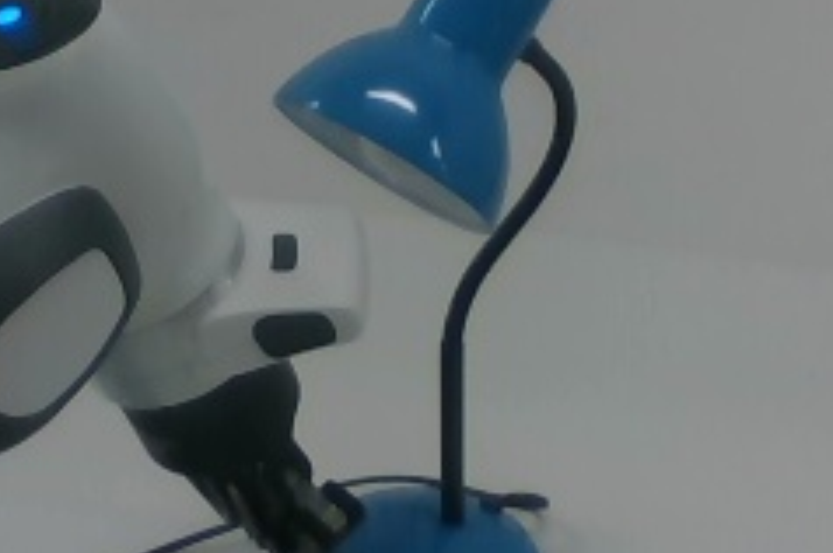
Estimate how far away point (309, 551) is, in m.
0.936
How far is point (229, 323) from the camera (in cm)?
84.1
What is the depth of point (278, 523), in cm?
95.9
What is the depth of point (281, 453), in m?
0.910
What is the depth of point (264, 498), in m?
0.934
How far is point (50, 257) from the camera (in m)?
0.757
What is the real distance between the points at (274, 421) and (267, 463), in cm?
2.0
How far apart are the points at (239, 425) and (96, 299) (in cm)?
13.6
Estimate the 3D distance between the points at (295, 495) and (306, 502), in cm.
0.6
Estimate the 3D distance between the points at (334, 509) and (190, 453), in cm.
7.1
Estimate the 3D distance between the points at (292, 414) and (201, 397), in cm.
4.9
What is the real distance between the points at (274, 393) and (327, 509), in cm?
6.0
